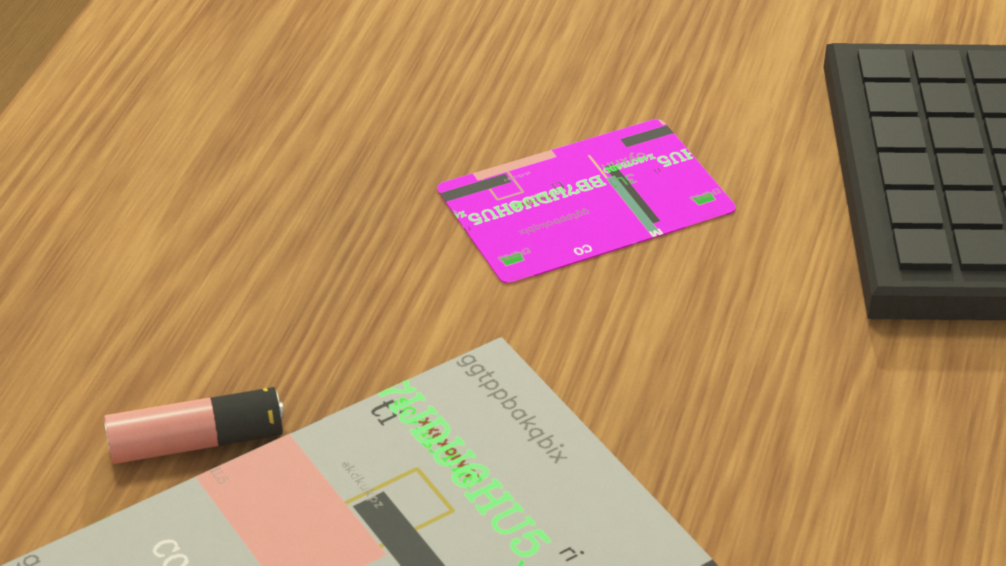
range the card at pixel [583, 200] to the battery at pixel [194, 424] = 16.3 cm
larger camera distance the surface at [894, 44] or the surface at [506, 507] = the surface at [894, 44]
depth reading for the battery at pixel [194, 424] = 60.7 cm
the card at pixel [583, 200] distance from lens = 69.9 cm
